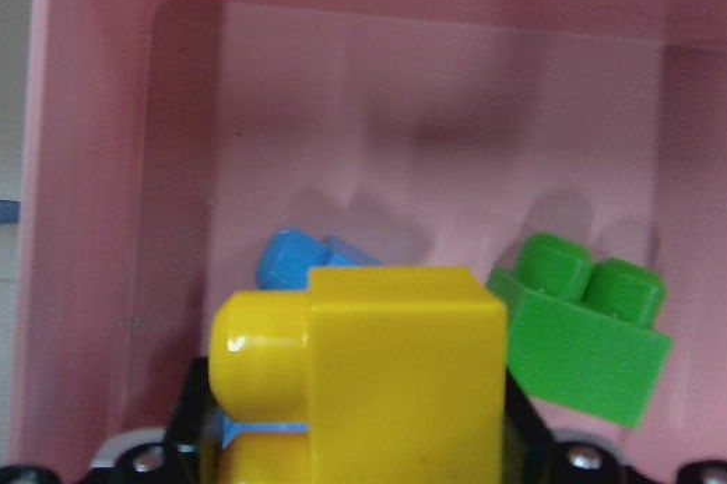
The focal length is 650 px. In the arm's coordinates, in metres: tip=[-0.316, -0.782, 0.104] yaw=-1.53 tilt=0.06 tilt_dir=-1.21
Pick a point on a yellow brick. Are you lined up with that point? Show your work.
Yellow brick: pixel (371, 372)
Where the gripper would land: (354, 382)
Gap right in the picture: about 0.001 m
Gap up in the picture: about 0.015 m
Picture right, in the arm's axes = (cos(yaw), sin(yaw)) = (cos(-1.53), sin(-1.53)) = (0.041, -0.999)
Picture up, in the arm's axes = (-sin(yaw), cos(yaw)) = (0.999, 0.041)
Move = gap right * picture right + gap up * picture up = 0.001 * (0.041, -0.999) + 0.015 * (0.999, 0.041) = (0.015, 0.000) m
New position = tip + move = (-0.316, -0.782) + (0.015, 0.000) = (-0.301, -0.782) m
Length of the move = sqrt(0.015^2 + 0.000^2) = 0.015 m
Lined up (within 0.02 m)? 0.015 < 0.02, so yes
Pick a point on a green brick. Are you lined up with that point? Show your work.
Green brick: pixel (580, 330)
Where the gripper would land: (354, 382)
Gap right in the picture: about 0.091 m
Gap up in the picture: about -0.015 m (measured parallel to the ground, though from here the point appears above the landing spot)
Picture right, in the arm's axes = (cos(yaw), sin(yaw)) = (cos(-1.53), sin(-1.53)) = (0.041, -0.999)
Picture up, in the arm's axes = (-sin(yaw), cos(yaw)) = (0.999, 0.041)
Move = gap right * picture right + gap up * picture up = 0.091 * (0.041, -0.999) + (-0.015) * (0.999, 0.041) = (-0.011, -0.092) m
New position = tip + move = (-0.316, -0.782) + (-0.011, -0.092) = (-0.327, -0.874) m
Length of the move = sqrt((-0.011)^2 + (-0.092)^2) = 0.093 m
Lined up (within 0.02 m)? 0.093 >= 0.02, so no
